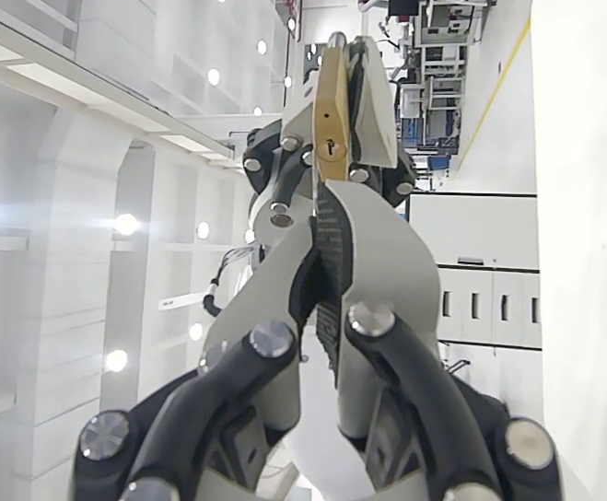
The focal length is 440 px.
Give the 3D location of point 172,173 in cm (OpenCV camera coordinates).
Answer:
(-149.4, -88.8, 500.2)

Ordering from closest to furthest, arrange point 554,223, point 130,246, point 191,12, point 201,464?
point 201,464, point 554,223, point 130,246, point 191,12

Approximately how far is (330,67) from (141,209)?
464.5 cm

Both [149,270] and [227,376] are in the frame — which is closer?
[227,376]

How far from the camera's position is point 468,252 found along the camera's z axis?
2317mm

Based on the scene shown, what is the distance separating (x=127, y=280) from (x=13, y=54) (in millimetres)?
2280

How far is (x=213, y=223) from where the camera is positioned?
580.6 cm

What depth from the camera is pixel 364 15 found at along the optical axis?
6.060m

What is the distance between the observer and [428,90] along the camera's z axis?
19.040 feet

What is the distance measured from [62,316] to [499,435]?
13.611 ft

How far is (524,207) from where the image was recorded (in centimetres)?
231.9

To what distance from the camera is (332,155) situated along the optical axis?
162 millimetres

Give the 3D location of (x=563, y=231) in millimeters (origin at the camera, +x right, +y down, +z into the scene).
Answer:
(303, -22, 513)

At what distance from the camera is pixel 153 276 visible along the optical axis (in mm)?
4753

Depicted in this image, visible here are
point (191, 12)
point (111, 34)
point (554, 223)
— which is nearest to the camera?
point (554, 223)

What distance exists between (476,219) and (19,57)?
3113mm

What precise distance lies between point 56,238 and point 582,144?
3.876 m

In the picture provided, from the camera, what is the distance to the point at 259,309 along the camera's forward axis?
3.97 inches

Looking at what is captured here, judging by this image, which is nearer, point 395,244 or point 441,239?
point 395,244

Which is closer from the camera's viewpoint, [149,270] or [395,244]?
[395,244]

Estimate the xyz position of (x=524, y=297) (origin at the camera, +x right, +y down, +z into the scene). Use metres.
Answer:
(1.111, 0.236, 2.241)

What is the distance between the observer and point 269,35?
660.6 centimetres

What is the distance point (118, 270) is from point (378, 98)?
14.835 ft
